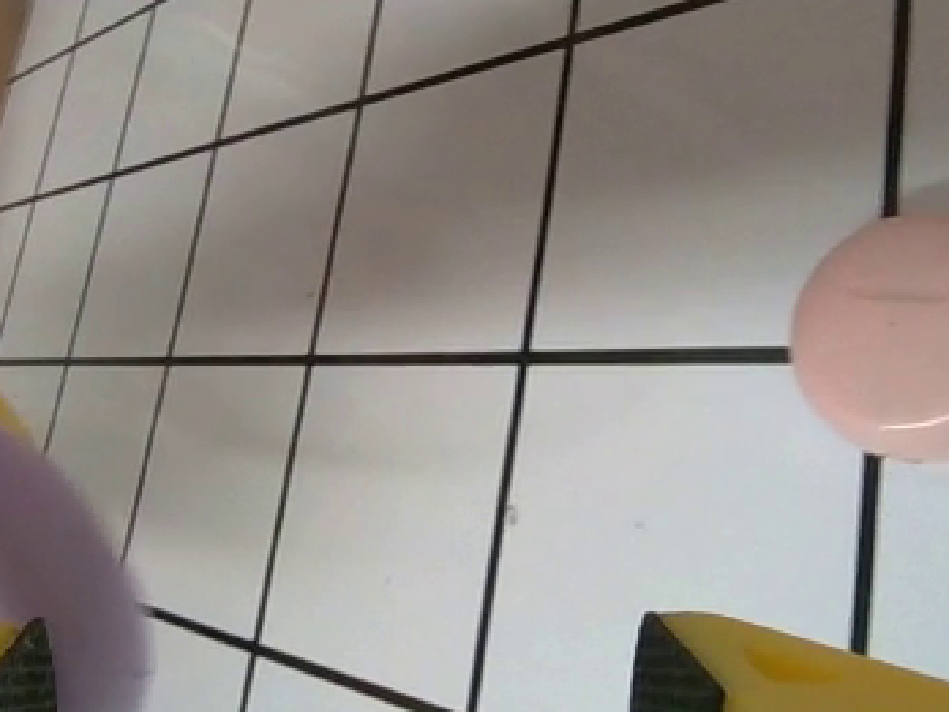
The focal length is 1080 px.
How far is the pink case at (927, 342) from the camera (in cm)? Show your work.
Real size ≈ 4.9 cm
Edges: (910, 462), (947, 214)
Apparent size = √((947 − 910)² + (462 − 214)²) = 251 px
Distance from the camera = focal length × real size ÷ apparent size = 1080 × 4.9 ÷ 251 = 21.1 cm
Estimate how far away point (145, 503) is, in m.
0.445
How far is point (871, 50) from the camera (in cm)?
25.2
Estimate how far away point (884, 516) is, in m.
0.219
